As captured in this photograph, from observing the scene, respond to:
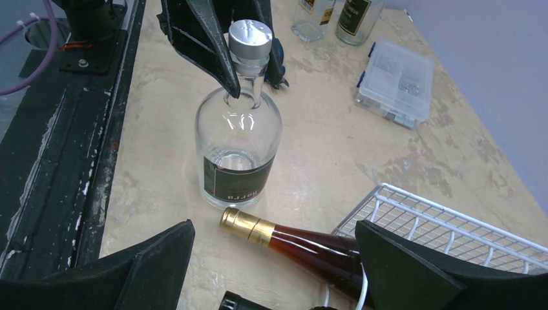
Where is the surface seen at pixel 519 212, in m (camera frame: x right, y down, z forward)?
(0.419, 0.094, 0.483)

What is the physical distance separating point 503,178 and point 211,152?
547 millimetres

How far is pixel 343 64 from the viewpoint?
0.616 metres

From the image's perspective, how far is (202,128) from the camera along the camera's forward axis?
27.6 cm

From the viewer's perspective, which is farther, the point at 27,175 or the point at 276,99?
the point at 276,99

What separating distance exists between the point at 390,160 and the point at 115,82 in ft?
1.581

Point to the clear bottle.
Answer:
(238, 145)

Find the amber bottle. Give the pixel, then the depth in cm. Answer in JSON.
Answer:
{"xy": [304, 248], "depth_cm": 31.4}

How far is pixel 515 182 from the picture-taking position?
20.56 inches

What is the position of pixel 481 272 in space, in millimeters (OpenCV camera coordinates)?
(51, 29, 70)

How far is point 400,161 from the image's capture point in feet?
1.614

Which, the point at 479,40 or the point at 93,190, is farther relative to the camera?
the point at 479,40

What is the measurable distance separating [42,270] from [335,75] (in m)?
0.556

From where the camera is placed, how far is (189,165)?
0.404m

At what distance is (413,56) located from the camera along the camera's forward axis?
61.4 cm

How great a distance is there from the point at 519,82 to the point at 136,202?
712 mm

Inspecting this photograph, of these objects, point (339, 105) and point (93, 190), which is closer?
point (93, 190)

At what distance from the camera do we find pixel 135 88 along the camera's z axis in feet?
1.521

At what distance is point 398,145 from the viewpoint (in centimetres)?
51.2
